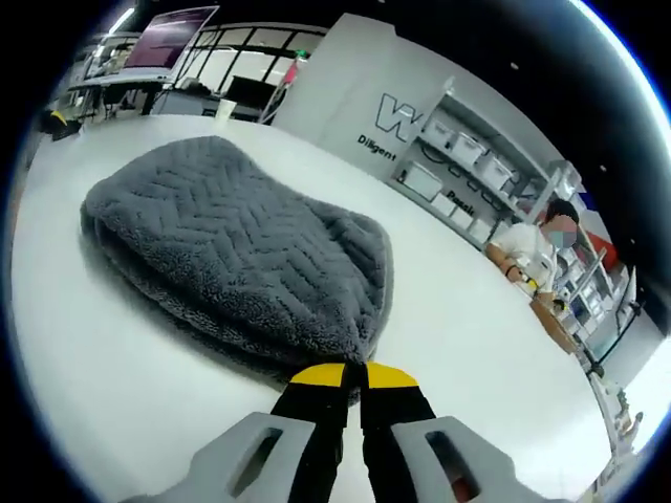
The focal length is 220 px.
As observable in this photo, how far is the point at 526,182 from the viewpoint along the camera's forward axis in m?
2.09

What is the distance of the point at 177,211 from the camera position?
0.379 feet

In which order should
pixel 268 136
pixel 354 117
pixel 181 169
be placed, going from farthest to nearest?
pixel 354 117, pixel 268 136, pixel 181 169

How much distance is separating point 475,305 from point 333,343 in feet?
1.18

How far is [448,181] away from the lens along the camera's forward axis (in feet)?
7.91

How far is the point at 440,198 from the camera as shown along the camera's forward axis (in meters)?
2.14

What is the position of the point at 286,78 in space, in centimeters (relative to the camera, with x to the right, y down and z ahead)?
(-72.4, -218.5, 190.8)

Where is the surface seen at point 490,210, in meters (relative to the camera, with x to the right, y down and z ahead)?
(1.857, -0.655, 2.401)

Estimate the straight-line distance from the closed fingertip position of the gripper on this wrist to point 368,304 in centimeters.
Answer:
3.0

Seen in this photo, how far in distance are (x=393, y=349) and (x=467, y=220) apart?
8.139ft

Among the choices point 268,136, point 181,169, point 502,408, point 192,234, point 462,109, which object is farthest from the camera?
point 462,109

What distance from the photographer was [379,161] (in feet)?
8.26

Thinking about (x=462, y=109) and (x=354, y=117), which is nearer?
(x=462, y=109)

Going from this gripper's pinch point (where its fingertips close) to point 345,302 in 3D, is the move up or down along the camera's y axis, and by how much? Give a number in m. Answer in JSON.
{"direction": "up", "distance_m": 0.031}

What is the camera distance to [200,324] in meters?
0.10

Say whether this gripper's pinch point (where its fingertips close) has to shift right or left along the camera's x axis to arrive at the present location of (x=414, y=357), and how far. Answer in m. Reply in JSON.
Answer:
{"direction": "right", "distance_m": 0.049}

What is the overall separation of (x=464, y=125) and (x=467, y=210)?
3.584ft

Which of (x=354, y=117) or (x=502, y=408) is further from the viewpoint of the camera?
(x=354, y=117)

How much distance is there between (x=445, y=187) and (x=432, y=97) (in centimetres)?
116.8

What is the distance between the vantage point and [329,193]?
0.44 metres

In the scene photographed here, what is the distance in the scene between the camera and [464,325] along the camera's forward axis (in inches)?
10.91

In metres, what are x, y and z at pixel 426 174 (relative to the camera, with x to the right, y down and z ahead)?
(0.828, -0.903, 2.102)

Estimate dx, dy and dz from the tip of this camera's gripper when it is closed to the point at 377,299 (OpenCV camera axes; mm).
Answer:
(9, -29, 20)

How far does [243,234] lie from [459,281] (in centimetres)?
42.3

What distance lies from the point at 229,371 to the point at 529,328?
0.74 meters

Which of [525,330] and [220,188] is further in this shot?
[525,330]

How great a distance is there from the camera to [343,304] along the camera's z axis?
4.84 inches
